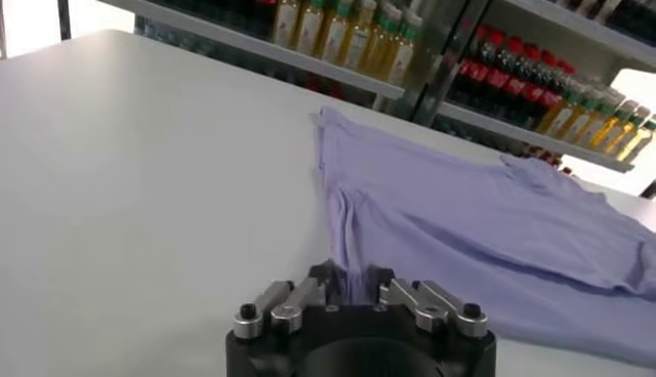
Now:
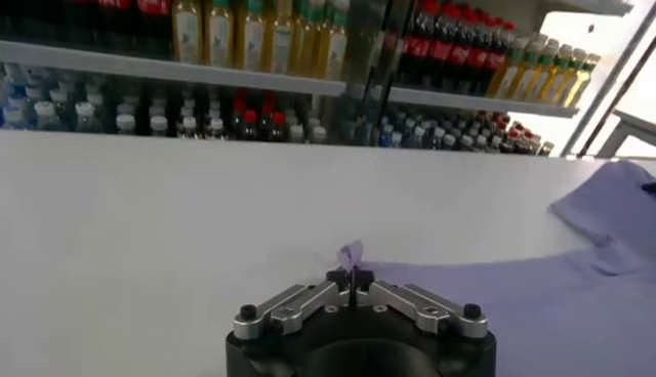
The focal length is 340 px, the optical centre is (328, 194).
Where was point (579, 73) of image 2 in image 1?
[640, 130]
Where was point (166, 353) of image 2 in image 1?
[242, 159]
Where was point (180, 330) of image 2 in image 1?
[251, 154]
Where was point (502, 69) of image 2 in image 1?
[557, 108]
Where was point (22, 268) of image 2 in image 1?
[174, 106]
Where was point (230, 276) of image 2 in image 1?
[283, 145]
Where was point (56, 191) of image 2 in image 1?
[192, 80]
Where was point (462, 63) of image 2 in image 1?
[517, 94]
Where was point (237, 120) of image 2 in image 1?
hidden
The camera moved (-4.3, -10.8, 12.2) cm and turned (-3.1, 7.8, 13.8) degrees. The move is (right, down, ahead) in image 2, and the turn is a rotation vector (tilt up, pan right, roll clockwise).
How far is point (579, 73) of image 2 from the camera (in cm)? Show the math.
Same point in image 1: (640, 130)
Lens distortion: small
With the camera's turn undone = (640, 130) rotated by (3.1, -7.8, -13.8) degrees = (545, 57)
Shift in x = 545 − 579 = -34 px
Pixels from centre = 545 − 328 = 217 px
Depth = (focal length × move right − pixels from centre × move ahead) / shift = (340 × (-4.3) − 217 × 12.2) / (-34) = (-1462 − 2647.4) / (-34) = -4109.4 / (-34) = 120.9 cm
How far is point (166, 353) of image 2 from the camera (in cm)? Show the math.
Same point in image 1: (242, 159)
Lens distortion: small
With the camera's turn undone = (242, 159) rotated by (3.1, -7.8, -13.8) degrees = (182, 167)
Shift in y = 167 − 353 = -186 px
Pixels from centre = 167 − 194 = -27 px
Depth = (focal length × move down − pixels from centre × move ahead) / shift = (340 × (-10.8) − (-27) × 12.2) / (-186) = (-3672 − (-329.4)) / (-186) = -3342.6 / (-186) = 18.0 cm
